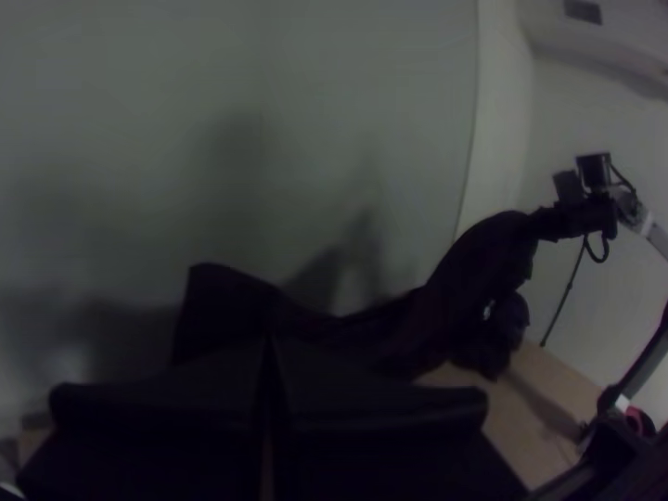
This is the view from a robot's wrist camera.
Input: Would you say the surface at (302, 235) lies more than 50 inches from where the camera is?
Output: No.
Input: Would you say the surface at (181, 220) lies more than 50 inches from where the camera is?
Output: No.
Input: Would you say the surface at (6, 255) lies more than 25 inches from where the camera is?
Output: No.
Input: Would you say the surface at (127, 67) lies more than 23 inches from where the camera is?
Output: No.
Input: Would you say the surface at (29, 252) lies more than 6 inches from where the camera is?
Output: Yes.
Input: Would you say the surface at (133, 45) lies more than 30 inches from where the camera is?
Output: No.
